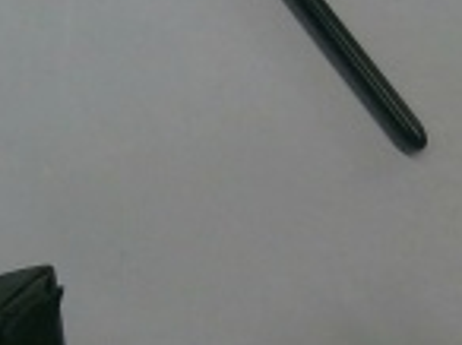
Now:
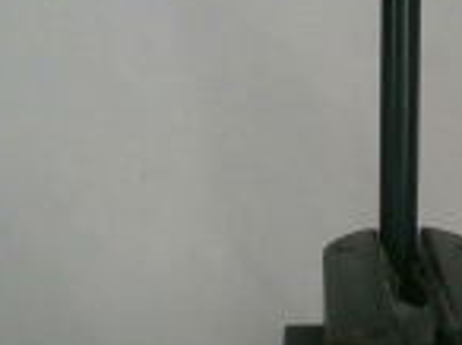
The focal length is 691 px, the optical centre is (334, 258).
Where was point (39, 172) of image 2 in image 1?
out of view
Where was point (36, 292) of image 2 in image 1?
out of view
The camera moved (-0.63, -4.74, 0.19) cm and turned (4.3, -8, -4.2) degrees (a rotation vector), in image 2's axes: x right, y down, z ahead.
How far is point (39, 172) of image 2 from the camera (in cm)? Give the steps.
Same point in image 1: out of view, so can't triangulate
Estimated depth ≈ 17.8 cm
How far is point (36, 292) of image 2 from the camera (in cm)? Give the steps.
Same point in image 1: out of view, so can't triangulate
Estimated depth ≈ 16.8 cm
